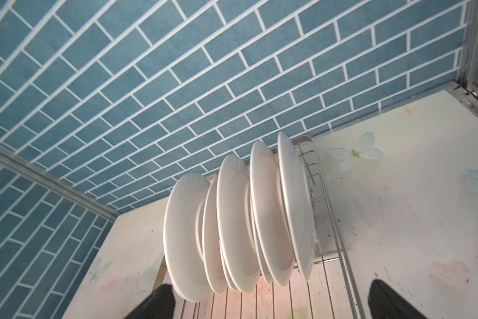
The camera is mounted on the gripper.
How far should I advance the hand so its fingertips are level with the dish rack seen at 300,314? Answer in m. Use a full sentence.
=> Only counting the approach direction, the dish rack seen at 300,314 is forward of the fingertip plane by 0.129 meters.
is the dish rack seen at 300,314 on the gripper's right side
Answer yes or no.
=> yes
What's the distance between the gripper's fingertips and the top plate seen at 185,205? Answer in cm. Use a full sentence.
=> Measured from the fingertips, the top plate seen at 185,205 is 24.5 centimeters away.
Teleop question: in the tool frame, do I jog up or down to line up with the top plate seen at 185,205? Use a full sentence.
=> For pointing at the top plate seen at 185,205, the required vertical shift in the gripper's own frame is down.
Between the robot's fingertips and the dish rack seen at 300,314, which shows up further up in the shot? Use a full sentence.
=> In the shot, the robot's fingertips appear further up.
